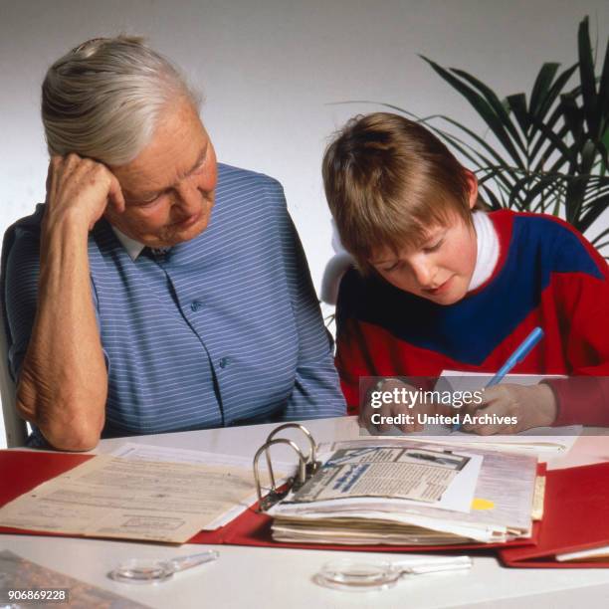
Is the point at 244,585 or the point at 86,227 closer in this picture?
the point at 244,585

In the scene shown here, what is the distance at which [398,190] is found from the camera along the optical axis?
61.4 inches

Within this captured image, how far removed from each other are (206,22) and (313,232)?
80 cm

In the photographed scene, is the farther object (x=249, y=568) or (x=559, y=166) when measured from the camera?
(x=559, y=166)

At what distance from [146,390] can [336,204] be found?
1.50ft

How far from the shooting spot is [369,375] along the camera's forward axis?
179 cm

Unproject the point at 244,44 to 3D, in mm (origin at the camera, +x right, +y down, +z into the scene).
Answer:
(-203, -876, 3174)

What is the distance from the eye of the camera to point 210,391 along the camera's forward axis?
62.5 inches

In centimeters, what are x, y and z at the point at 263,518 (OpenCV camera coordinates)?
(-4, 23, 100)

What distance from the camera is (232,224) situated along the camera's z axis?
1697 millimetres

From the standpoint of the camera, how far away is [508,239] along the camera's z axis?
172 centimetres

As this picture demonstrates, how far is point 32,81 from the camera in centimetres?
303

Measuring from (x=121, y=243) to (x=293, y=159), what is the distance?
1753 millimetres

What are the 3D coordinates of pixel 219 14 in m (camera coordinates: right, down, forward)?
(-0.28, -0.96, 3.13)

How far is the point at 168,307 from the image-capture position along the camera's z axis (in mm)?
1582

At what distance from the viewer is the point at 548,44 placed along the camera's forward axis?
11.4 ft

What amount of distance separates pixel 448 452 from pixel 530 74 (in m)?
2.65

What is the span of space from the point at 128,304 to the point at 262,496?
0.59 m

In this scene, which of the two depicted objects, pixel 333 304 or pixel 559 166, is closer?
pixel 333 304

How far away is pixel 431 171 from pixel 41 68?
1.85 m

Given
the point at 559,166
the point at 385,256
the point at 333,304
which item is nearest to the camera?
the point at 385,256

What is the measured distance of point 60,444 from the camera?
135 cm

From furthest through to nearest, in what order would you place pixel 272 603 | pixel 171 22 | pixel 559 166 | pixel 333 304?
pixel 171 22, pixel 559 166, pixel 333 304, pixel 272 603
